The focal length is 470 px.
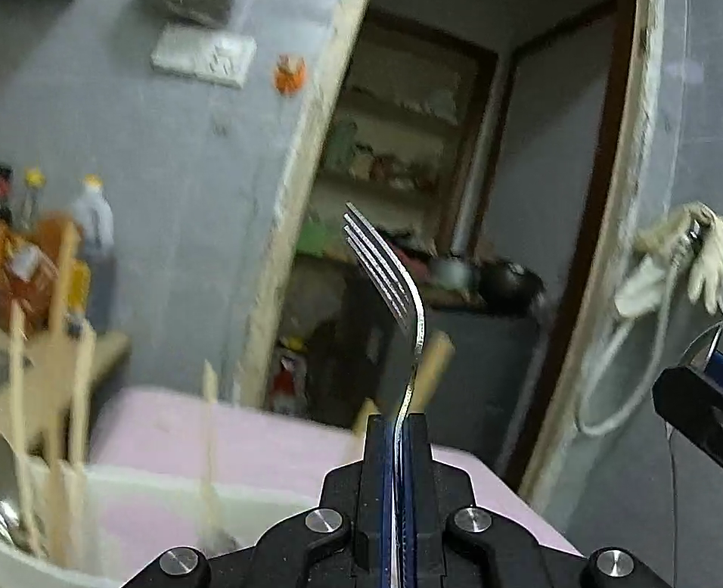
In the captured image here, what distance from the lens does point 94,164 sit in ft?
2.249

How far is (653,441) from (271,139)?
97.9 cm

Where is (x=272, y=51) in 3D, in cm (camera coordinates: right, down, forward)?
(-16.0, -42.3, 72.3)

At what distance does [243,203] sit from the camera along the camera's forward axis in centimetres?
76.2

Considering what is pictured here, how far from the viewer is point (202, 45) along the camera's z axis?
0.686 metres

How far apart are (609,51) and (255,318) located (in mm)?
1394

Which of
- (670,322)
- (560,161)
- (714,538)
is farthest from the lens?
(560,161)

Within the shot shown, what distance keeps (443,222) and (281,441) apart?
1753 mm

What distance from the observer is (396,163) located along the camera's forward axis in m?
2.134

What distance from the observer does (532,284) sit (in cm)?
137.3

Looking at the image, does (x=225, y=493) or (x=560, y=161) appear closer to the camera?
(x=225, y=493)

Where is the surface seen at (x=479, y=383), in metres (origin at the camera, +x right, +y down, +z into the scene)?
(0.348, 0.265, 1.333)

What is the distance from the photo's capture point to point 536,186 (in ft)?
5.213

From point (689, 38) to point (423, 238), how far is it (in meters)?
1.514

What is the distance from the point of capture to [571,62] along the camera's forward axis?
4.814 feet

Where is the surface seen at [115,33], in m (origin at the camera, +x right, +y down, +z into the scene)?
(-0.446, -0.465, 0.651)

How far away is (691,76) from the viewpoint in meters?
0.870

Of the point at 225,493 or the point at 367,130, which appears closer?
the point at 225,493

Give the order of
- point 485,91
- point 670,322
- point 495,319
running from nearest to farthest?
point 670,322, point 495,319, point 485,91

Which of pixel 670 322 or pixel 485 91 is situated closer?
pixel 670 322

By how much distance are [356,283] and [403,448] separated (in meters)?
1.490

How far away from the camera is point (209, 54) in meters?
0.693

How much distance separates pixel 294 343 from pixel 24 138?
1.449 metres
